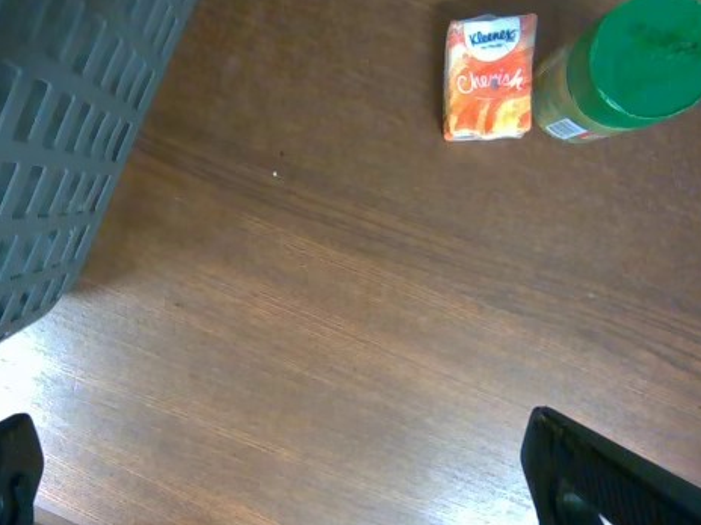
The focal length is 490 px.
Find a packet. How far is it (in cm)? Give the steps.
Pixel: (490, 44)
Endpoints: (446, 76), (531, 78)
Apparent span = √((531 − 446)² + (78 − 76)²) = 85 px
Physical span ≈ 5.3 cm
Depth = focal length × physical span ÷ apparent span = 490 × 5.3 ÷ 85 = 30.6 cm
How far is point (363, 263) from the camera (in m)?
0.361
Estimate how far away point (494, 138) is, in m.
0.324
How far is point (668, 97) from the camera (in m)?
0.258
